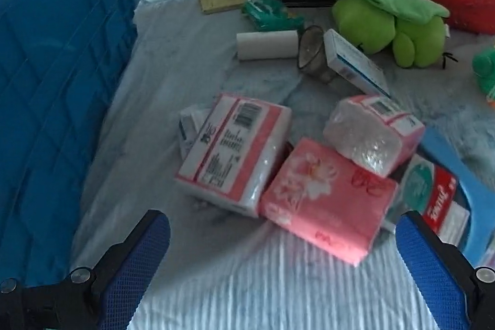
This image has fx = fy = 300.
[INFO] estimated width of the pink box @ (x=327, y=200): 114 mm
[INFO] measured depth of the pink box @ (x=327, y=200): 275 mm
[INFO] the white roll depth: 461 mm
[INFO] the green packet @ (x=277, y=19) / the white roll @ (x=253, y=45) distance: 64 mm
